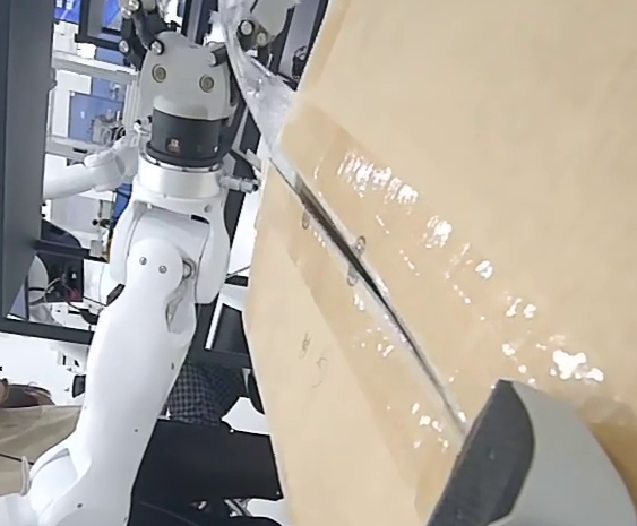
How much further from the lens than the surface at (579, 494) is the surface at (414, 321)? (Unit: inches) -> About 3.3in.
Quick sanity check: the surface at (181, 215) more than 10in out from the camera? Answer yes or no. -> Yes.
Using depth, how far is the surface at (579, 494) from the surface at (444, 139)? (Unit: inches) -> About 4.6in.
